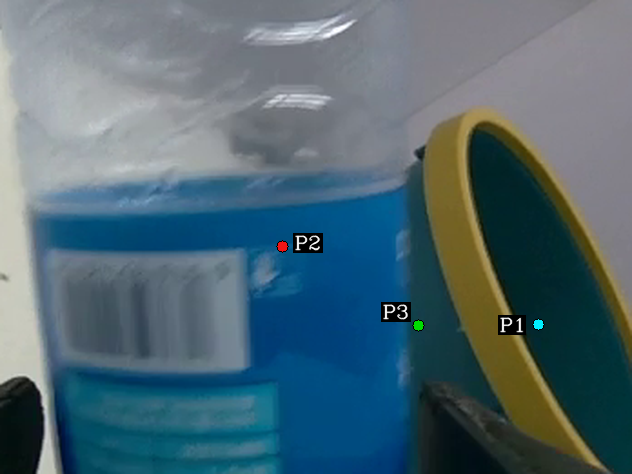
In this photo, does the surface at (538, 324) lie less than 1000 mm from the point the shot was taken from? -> yes
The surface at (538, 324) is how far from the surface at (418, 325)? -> 224 mm
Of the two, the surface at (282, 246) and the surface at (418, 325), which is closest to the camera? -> the surface at (282, 246)
